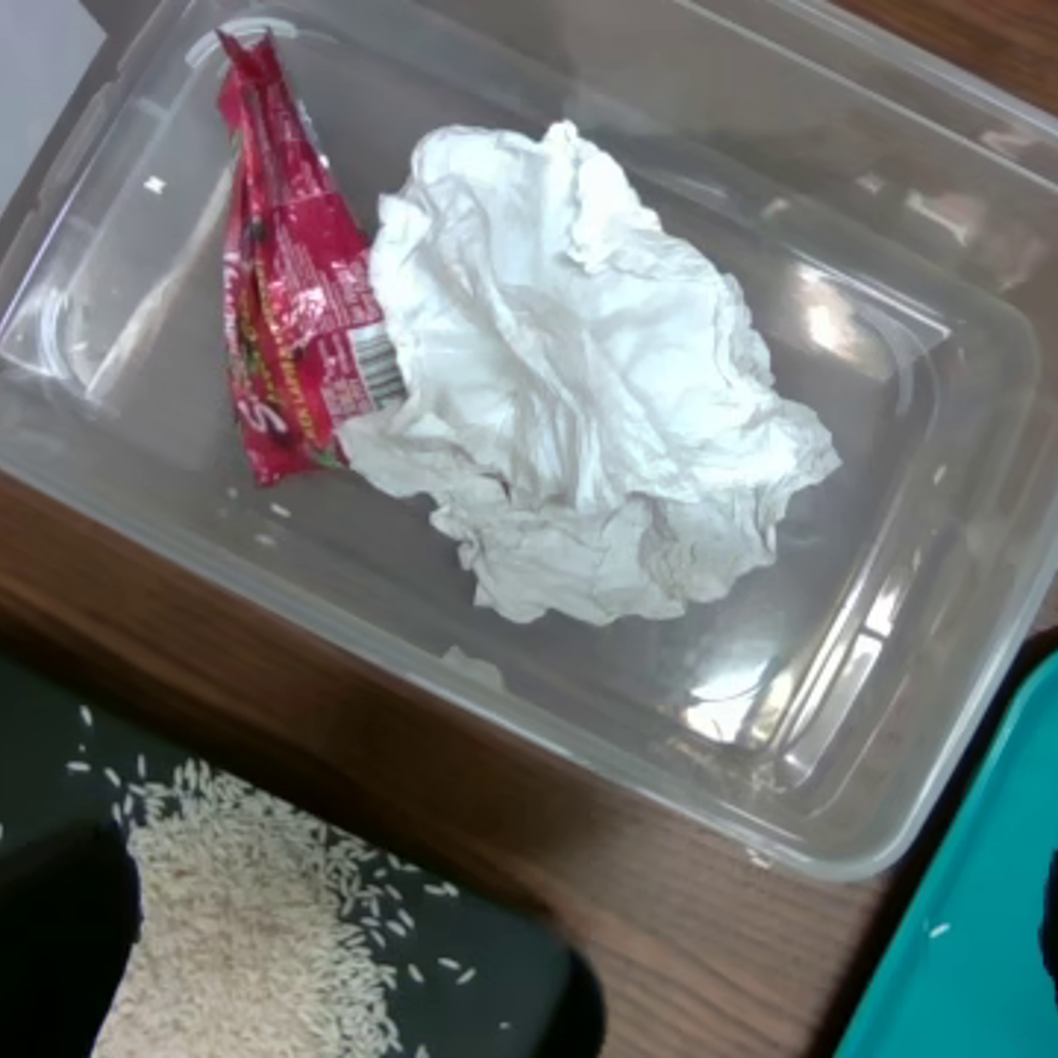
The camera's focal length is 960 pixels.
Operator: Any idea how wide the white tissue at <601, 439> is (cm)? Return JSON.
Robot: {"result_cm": 11.4}
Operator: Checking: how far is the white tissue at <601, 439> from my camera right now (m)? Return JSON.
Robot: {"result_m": 0.288}
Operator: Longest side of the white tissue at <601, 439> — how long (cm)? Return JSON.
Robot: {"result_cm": 16.4}
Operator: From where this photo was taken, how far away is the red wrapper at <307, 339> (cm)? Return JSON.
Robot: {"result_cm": 29.7}
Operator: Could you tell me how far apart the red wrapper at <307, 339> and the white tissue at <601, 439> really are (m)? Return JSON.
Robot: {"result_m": 0.097}
